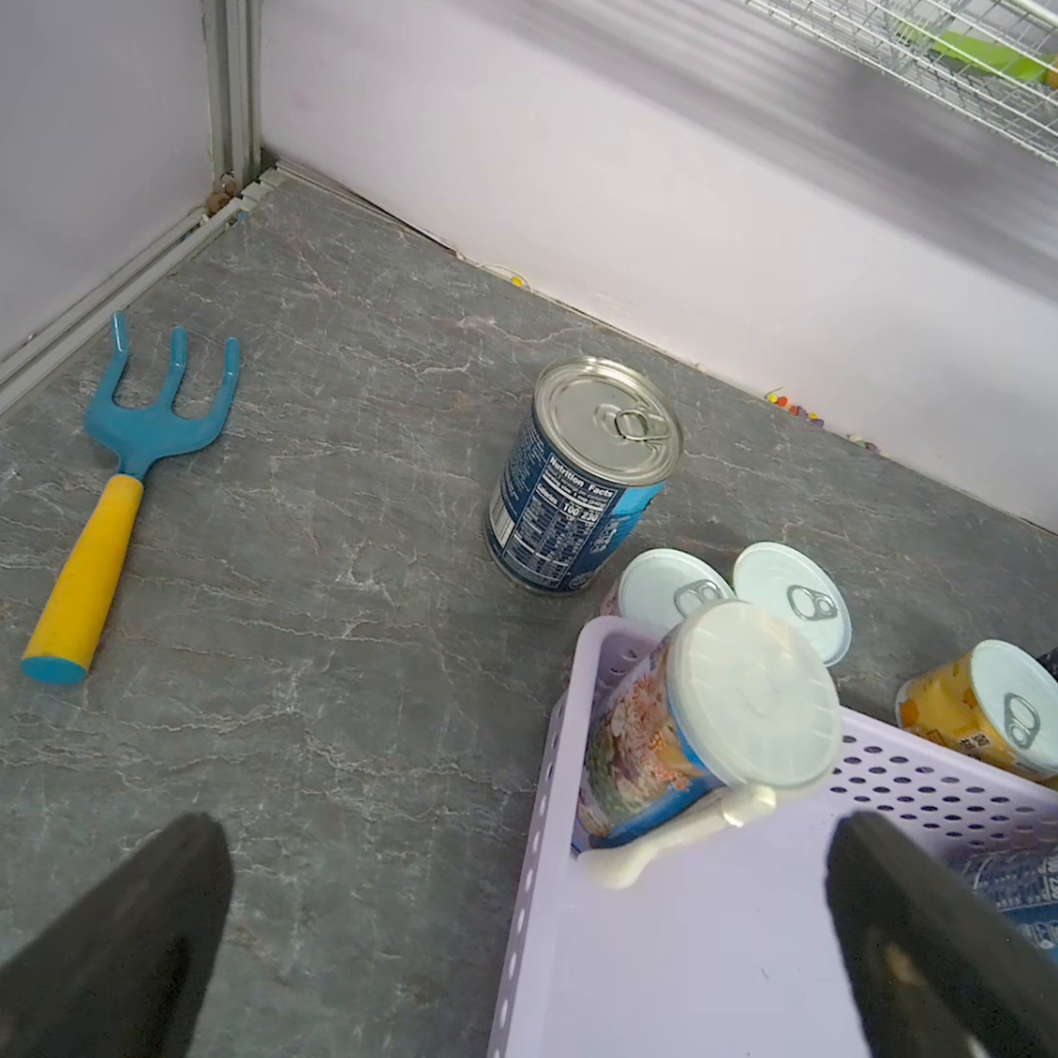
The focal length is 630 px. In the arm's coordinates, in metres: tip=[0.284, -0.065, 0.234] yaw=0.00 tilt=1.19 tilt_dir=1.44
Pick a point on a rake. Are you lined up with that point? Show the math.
Rake: at (134, 479)
Where the gripper would land if lowered vertically: (344, 974)
Gap right in the image ≈ -0.147 m
Gap up in the image ≈ 0.198 m
Image right, in the arm's axes = (cos(yaw), sin(yaw)) = (cos(0.00), sin(0.00)) = (1.000, 0.000)
Image up, in the arm's axes = (-sin(yaw), cos(yaw)) = (0.000, 1.000)
Move = gap right * image right + gap up * image up = -0.147 * (1.000, 0.000) + 0.198 * (0.000, 1.000) = (-0.147, 0.198) m
Goal = tip + move = (0.284, -0.065) + (-0.147, 0.198) = (0.137, 0.133) m
Distance to move = sqrt((-0.147)^2 + 0.198^2) = 0.247 m
Lined up (within 0.02 m)? 0.247 >= 0.02, so no
